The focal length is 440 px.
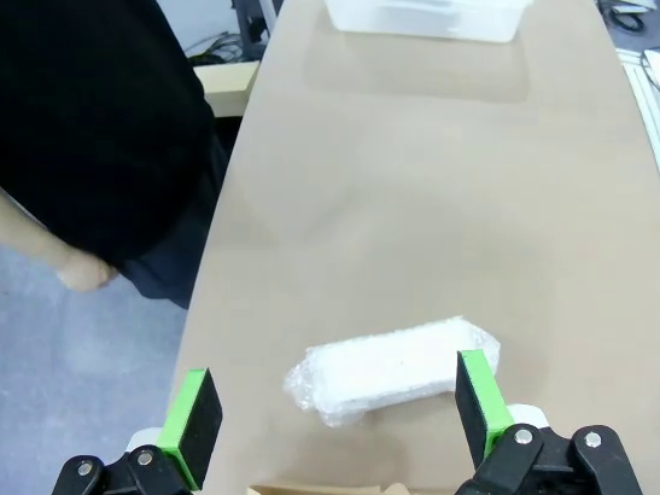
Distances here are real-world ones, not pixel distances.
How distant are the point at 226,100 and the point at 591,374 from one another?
1.530m

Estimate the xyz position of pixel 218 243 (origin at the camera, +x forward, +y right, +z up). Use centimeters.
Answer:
(51.8, -13.4, 0.5)

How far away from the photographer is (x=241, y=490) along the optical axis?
39.6cm

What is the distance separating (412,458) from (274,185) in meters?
0.355

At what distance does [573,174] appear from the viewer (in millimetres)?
502

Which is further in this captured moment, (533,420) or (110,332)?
(110,332)

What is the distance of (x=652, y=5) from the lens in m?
1.831

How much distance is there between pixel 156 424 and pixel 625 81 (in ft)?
5.295

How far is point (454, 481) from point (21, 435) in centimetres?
179.6

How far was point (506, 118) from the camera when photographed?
54.9 centimetres

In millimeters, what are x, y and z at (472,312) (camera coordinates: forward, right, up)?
(448, 152, -69)

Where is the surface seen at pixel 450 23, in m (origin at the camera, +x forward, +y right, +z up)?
(0.588, 0.182, 0.339)

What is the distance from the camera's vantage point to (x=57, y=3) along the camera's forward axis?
36.9 centimetres

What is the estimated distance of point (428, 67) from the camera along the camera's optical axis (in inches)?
23.70

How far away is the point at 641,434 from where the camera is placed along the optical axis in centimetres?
36.1

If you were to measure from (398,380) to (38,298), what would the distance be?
1.851 meters

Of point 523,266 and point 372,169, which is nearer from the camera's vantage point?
point 523,266

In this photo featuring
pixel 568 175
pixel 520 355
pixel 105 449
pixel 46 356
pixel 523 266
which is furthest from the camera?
pixel 46 356

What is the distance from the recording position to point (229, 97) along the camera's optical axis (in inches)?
61.63

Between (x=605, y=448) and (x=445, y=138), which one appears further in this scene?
(x=445, y=138)

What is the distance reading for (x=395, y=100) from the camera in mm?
580

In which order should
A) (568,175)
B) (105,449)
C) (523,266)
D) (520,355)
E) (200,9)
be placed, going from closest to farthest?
(520,355) < (523,266) < (568,175) < (105,449) < (200,9)
